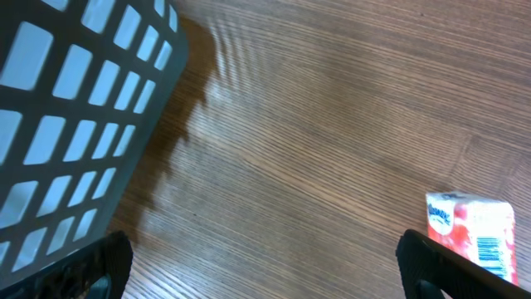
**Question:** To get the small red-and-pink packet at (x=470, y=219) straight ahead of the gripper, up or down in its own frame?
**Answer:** Down.

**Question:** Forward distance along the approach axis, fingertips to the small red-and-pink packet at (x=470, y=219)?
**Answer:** 5.7 centimetres.

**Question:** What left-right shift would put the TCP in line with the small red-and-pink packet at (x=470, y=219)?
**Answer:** Right by 12.6 centimetres.

